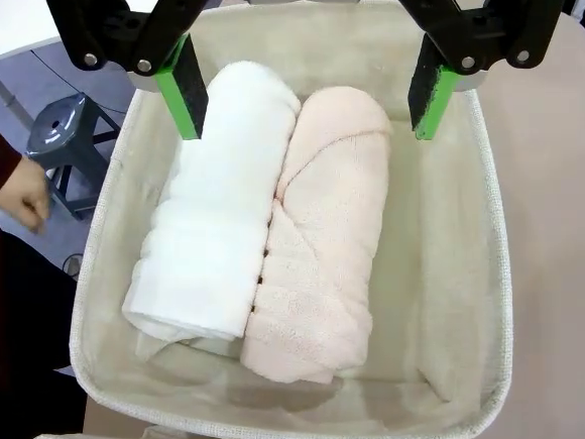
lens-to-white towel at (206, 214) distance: 22.0 cm.
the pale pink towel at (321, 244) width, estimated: 7.1 cm.
